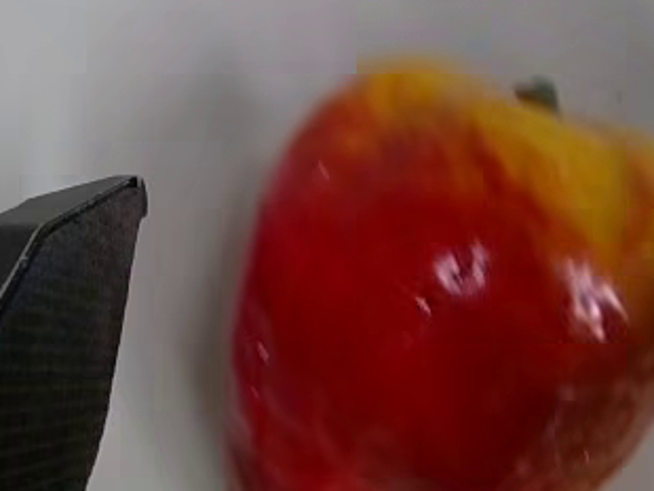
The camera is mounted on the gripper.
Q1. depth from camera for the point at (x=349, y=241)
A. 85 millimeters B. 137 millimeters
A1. A.

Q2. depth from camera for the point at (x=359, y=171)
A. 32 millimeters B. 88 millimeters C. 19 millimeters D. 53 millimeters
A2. B.

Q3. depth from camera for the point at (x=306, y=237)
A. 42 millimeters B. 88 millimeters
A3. B.

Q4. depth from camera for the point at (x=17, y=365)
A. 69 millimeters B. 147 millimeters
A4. A.

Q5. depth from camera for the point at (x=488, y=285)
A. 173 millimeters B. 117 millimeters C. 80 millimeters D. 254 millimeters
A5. C.

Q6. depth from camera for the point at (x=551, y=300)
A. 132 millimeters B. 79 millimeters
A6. B.

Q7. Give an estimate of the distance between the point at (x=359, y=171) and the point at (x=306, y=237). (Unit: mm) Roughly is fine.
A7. 9 millimeters

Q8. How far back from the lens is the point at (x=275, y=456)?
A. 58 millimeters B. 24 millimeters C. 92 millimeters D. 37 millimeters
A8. C.

